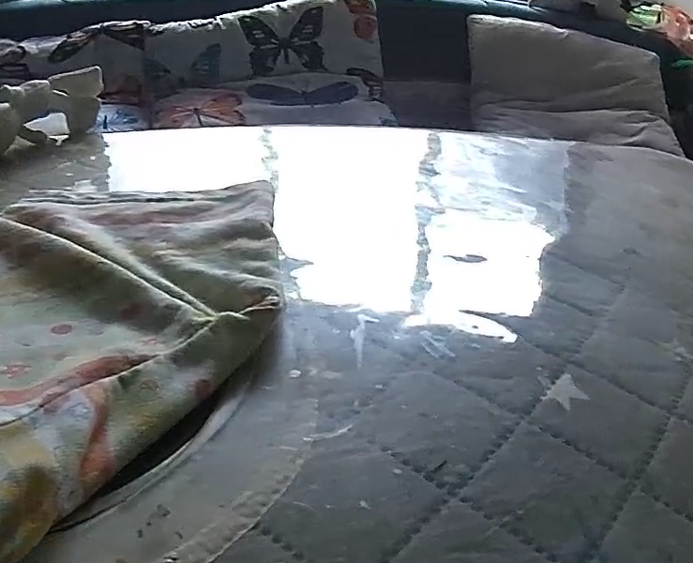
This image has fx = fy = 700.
[request] Is the surface at (285, 260) nearer the camera than the surface at (451, 192), or is it the reverse?
[reply] Out of the surface at (285, 260) and the surface at (451, 192), closest to the camera is the surface at (285, 260).
[request] distance the surface at (451, 555) and the surface at (559, 18)
[reply] The distance separating the surface at (451, 555) and the surface at (559, 18) is roughly 198.1 cm.
[request] What's the distance from my viewpoint to the surface at (559, 18)?
[reply] Measured from the camera, the surface at (559, 18) is 188.0 cm away.
[request] Can you measure the surface at (285, 260) to the surface at (132, 382)?
[reply] The Euclidean distance from the surface at (285, 260) to the surface at (132, 382) measures 13.7 cm.
[request] So how far away from us is the surface at (132, 382) in this picture?
[reply] Looking through the camera, the surface at (132, 382) is about 25.2 cm away.
[request] what depth is the surface at (293, 418) at
[reply] From the lens, the surface at (293, 418) is about 25.5 cm away.
[request] In this picture, how far from the camera is the surface at (451, 555)?
[reply] The distance from the camera to the surface at (451, 555) is 20.2 cm.
